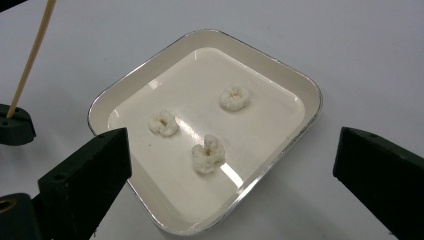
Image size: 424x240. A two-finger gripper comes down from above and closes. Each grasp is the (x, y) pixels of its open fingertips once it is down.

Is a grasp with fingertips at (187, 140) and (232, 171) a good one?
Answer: Yes

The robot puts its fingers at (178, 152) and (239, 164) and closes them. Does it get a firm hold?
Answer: Yes

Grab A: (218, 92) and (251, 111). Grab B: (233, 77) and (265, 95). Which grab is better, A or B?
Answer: A

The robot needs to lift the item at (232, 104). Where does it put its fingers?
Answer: [[208, 103], [263, 97]]

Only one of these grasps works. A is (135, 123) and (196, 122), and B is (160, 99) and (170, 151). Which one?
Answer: A

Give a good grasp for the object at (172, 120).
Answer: [[139, 122], [191, 127]]

